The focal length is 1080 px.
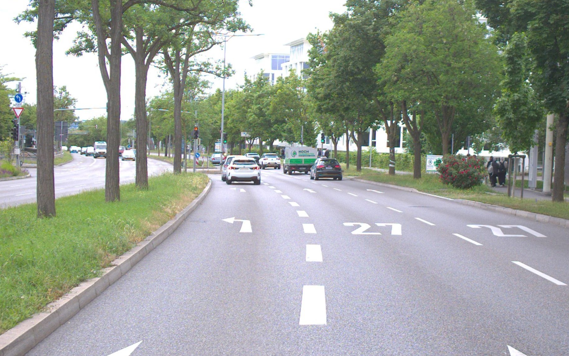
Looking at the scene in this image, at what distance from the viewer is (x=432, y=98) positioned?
49.7 meters

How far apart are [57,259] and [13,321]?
10.1ft

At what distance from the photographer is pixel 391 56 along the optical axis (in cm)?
5877

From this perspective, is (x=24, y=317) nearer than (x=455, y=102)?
Yes

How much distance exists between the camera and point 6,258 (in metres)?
11.0

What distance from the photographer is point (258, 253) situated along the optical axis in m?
16.8

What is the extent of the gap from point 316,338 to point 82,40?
32189mm

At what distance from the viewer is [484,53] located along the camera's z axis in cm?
4903

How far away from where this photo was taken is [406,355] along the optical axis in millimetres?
8191

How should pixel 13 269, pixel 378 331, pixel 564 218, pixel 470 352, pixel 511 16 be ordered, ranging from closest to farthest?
pixel 470 352 → pixel 378 331 → pixel 13 269 → pixel 564 218 → pixel 511 16

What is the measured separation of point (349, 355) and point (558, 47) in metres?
27.4

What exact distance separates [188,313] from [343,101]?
2377 inches

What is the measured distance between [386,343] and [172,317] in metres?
2.29

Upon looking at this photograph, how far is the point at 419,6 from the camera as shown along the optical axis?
182ft

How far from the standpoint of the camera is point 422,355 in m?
8.23

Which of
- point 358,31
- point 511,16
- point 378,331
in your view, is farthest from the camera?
point 358,31

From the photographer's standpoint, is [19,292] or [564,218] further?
[564,218]

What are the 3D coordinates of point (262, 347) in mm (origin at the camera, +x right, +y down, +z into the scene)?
(-174, 1322, 8451)

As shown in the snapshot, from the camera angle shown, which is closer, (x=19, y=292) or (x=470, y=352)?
(x=470, y=352)

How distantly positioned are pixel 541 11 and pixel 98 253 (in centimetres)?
2099

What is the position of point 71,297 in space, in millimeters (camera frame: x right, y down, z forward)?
(-2004, 1117, 10124)

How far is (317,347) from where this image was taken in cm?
856

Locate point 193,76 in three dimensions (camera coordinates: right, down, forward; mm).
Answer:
(-4803, -5319, 56896)
